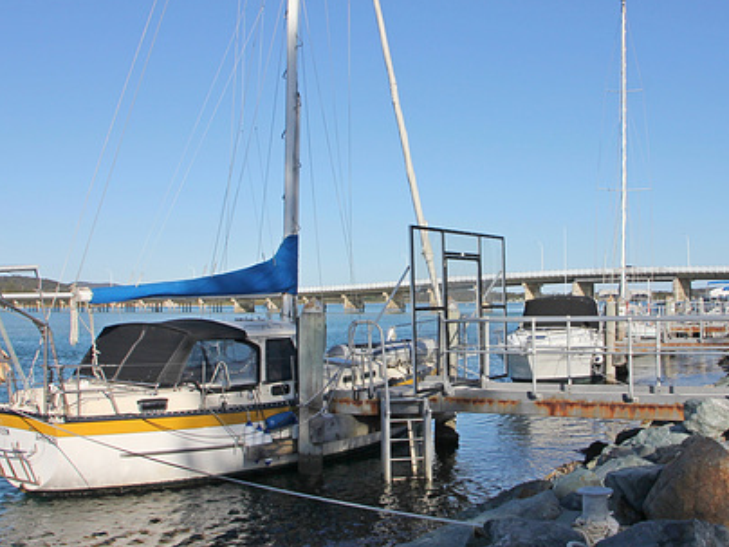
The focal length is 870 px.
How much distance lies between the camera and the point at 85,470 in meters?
15.1

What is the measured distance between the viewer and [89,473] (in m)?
15.2

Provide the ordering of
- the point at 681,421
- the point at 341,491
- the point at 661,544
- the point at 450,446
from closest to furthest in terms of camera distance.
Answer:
1. the point at 661,544
2. the point at 681,421
3. the point at 341,491
4. the point at 450,446

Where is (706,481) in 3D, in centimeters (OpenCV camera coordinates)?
(278, 169, 689)

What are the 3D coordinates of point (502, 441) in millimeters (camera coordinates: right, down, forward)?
(3330, 4039, 20761)

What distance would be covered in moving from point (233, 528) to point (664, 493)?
8.18 meters

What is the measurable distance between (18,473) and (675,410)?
1114 cm

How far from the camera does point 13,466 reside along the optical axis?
15.7 m

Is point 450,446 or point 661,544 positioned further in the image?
point 450,446

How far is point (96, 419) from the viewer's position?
15.0 m

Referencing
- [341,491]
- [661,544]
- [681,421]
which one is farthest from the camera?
[341,491]

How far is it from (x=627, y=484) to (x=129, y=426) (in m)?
9.66

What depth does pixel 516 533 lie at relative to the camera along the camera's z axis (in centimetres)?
710

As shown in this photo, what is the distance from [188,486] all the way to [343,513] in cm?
318

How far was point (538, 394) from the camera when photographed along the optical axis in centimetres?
1408

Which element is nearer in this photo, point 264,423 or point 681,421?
point 681,421

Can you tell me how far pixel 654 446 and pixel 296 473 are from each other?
769cm

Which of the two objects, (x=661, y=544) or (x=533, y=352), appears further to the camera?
(x=533, y=352)

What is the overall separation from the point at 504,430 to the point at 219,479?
29.0 ft

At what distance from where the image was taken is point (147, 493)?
15450 millimetres

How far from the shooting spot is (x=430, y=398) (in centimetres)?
1519

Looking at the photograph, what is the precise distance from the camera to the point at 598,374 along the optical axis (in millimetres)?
24951

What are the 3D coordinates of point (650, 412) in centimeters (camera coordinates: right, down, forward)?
(441, 215, 1309)
